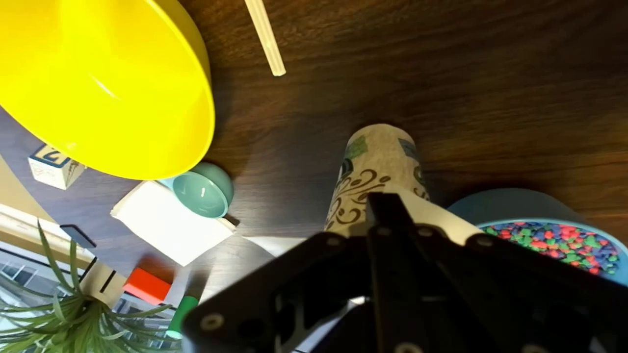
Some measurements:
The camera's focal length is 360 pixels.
For the surface at (314, 247) versus the surface at (200, 205), the deeper object is the surface at (200, 205).
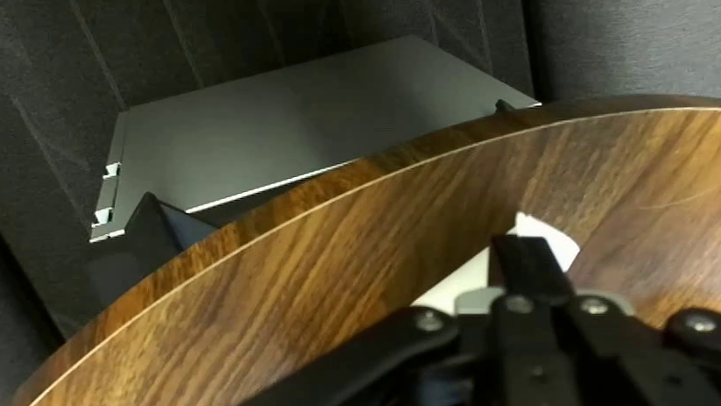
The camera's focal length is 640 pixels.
For the surface at (242, 94) versus the surface at (408, 366), the deeper object is the surface at (242, 94).
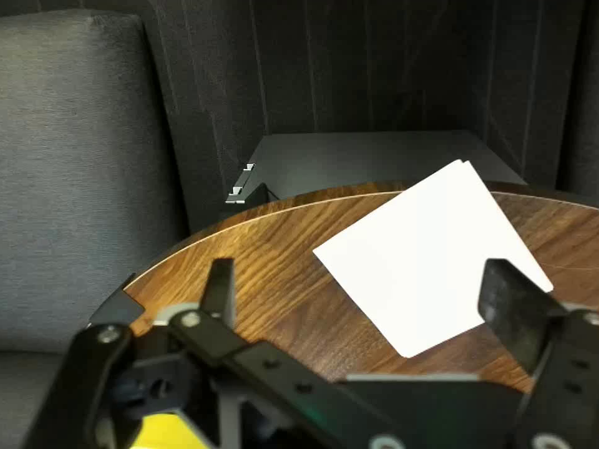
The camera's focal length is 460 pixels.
For the surface at (56, 80) versus the surface at (360, 415), the deeper object is the surface at (56, 80).
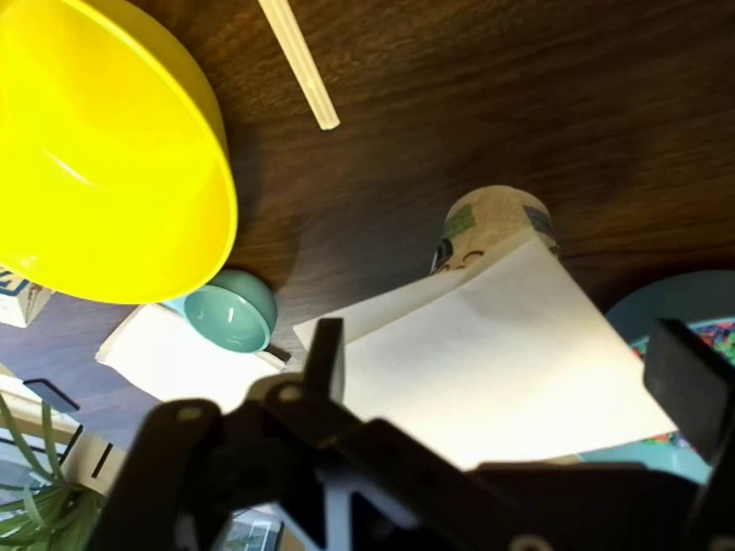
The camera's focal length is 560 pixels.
For the surface at (528, 38) versus the surface at (207, 412), the deeper object is the surface at (528, 38).
